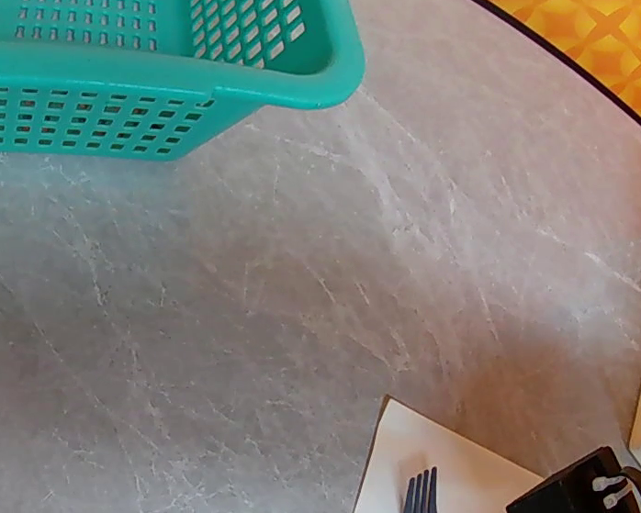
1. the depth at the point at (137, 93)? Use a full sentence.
The distance from the camera to the point at (137, 93) is 17.2cm.
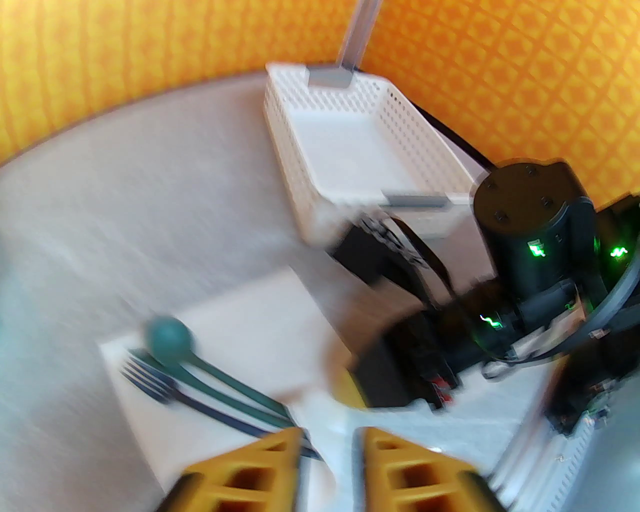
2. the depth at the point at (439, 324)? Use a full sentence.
The distance from the camera to the point at (439, 324) is 21.4cm.
